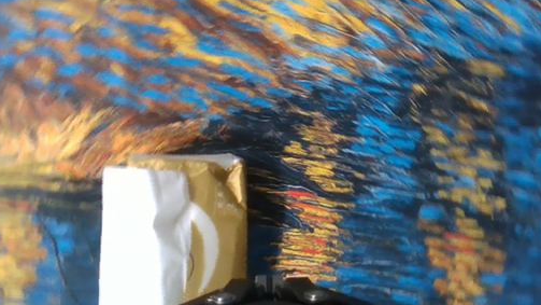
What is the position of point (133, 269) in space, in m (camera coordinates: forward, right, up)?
(0.352, -0.098, -0.084)

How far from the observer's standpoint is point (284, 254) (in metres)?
0.43

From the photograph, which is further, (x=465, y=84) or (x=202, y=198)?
(x=465, y=84)

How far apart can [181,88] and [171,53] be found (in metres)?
0.03

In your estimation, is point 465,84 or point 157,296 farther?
point 465,84

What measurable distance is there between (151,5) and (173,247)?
21.0 cm

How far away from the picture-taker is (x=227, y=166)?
1.276ft

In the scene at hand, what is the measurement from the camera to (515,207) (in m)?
0.44

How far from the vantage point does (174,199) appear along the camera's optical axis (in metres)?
0.35

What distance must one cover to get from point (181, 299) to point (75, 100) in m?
0.19

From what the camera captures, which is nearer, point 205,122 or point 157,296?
point 157,296

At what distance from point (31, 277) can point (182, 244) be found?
0.15 m

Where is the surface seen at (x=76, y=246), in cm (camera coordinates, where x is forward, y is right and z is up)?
(41.8, -16.4, -7.9)

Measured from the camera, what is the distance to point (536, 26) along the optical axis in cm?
43.9

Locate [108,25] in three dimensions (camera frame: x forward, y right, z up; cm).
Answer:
(42.1, -13.9, 10.9)

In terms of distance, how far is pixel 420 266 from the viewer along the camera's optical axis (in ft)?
1.42

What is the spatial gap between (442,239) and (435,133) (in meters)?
0.10

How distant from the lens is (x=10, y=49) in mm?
416

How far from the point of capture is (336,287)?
1.411 feet

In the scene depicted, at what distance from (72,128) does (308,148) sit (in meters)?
0.20

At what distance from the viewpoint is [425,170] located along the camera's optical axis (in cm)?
43.3
